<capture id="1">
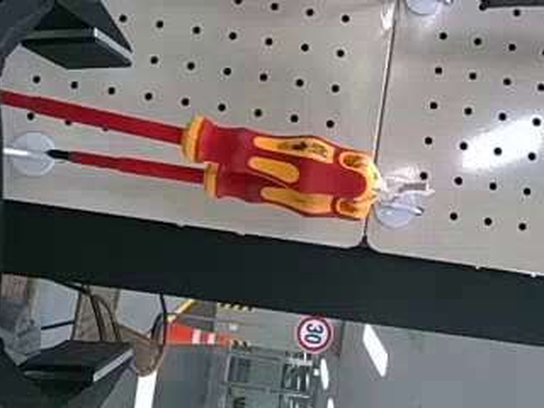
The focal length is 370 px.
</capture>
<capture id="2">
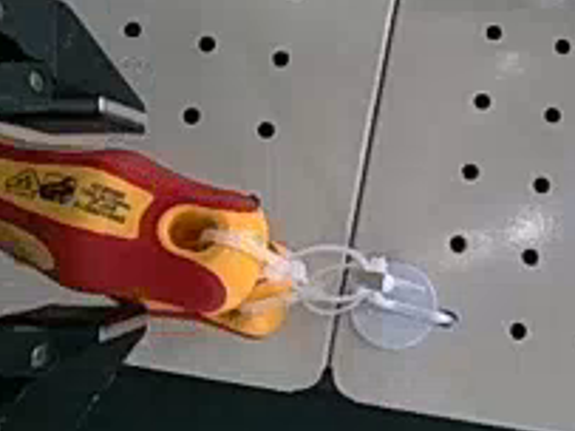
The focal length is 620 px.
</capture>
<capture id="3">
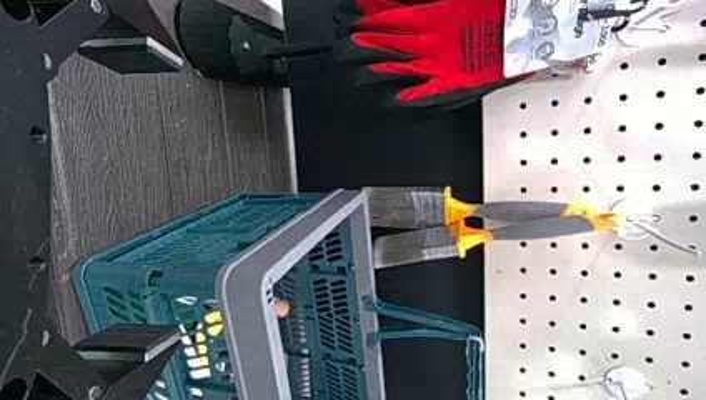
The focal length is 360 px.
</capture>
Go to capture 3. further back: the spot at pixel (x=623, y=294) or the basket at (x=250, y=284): the spot at pixel (x=623, y=294)
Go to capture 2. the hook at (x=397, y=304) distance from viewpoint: 9.2 inches
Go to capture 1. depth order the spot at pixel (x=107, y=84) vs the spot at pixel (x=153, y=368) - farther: the spot at pixel (x=153, y=368)
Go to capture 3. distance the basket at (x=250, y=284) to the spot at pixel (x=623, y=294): 14.8 inches
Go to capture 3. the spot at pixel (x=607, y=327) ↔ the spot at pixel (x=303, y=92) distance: 18.0 inches
